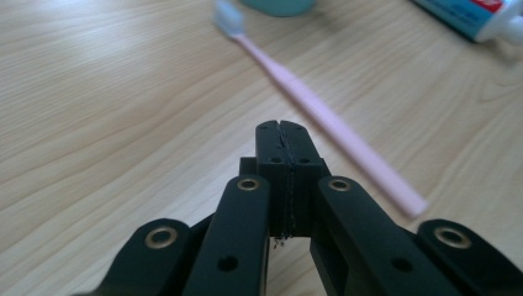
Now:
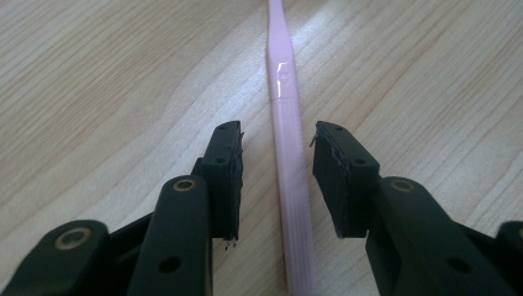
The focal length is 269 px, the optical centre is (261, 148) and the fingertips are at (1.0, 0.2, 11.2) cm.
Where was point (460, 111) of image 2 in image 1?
[395, 134]
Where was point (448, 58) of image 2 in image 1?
[380, 100]
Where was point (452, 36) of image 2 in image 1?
[381, 88]
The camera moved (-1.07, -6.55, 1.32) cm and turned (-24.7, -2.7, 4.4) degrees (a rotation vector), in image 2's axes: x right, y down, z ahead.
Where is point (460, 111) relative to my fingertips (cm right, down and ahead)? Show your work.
Same point in image 1: (395, 134)
Lens distortion: small
With the camera's turn undone = (395, 134) rotated by (24.7, 2.7, -4.4) degrees = (425, -9)
Disparity in y = -9 − 111 = -120 px
Pixels from centre = -9 − 148 = -157 px
Depth = (focal length × move down − pixels from centre × move ahead) / disparity = (269 × (-6.55) − (-157) × 1.32) / (-120) = (-1761.95 − (-207.24)) / (-120) = -1554.71 / (-120) = 13.0 cm
Right of the camera ≈ 9.8 cm
Down from the camera ≈ -1.8 cm
Offset = (right, down, depth) − fingertips = (9.8, -1.8, 13.0) − (1.0, 0.2, 11.2) = (8.8, -2.0, 1.8) cm
Between the fingers? no
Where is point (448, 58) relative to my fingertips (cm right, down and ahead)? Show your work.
Same point in image 1: (380, 100)
Lens distortion: small
With the camera's turn undone = (380, 100) rotated by (24.7, 2.7, -4.4) degrees = (413, -55)
Disparity in y = -55 − 58 = -113 px
Pixels from centre = -55 − 148 = -203 px
Depth = (focal length × move down − pixels from centre × move ahead) / disparity = (269 × (-6.55) − (-203) × 1.32) / (-113) = (-1761.95 − (-267.96)) / (-113) = -1493.99 / (-113) = 13.2 cm
Right of the camera = (x − centre x) × depth / focal length = (448 − 261) × 13.2 / 269 = 9.2 cm
Down from the camera = (y − centre y) × depth / focal length = (58 − 148) × 13.2 / 269 = -4.4 cm
Offset = (right, down, depth) − fingertips = (9.2, -4.4, 13.2) − (1.0, 0.2, 11.2) = (8.2, -4.6, 2.0) cm
Between the fingers? no
